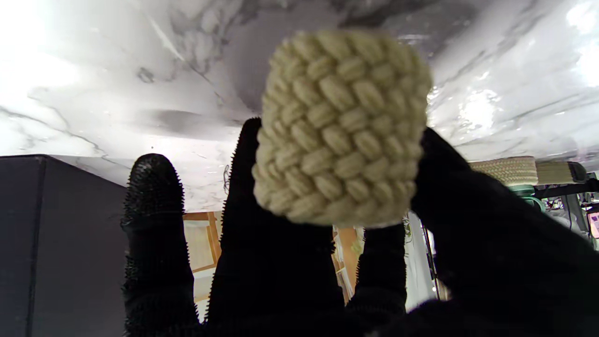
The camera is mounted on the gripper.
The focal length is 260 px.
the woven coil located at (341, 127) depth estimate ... 0.063 m
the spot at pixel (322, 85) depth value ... 0.063 m
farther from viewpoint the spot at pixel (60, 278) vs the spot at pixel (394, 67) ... The spot at pixel (60, 278)
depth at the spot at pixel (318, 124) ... 0.063 m
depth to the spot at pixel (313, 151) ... 0.064 m
